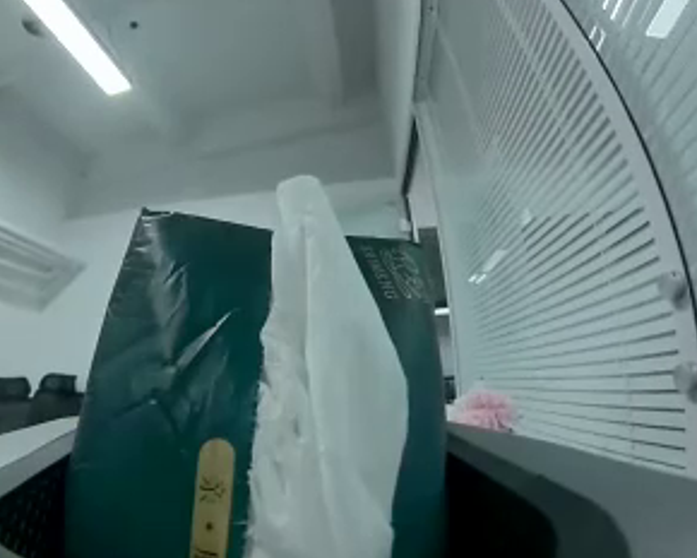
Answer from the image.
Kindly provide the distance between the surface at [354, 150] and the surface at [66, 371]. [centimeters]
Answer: 314.8
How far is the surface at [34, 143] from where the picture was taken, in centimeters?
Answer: 242.2
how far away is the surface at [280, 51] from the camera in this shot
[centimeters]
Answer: 257.2
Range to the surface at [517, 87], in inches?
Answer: 29.5
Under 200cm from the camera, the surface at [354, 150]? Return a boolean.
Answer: false
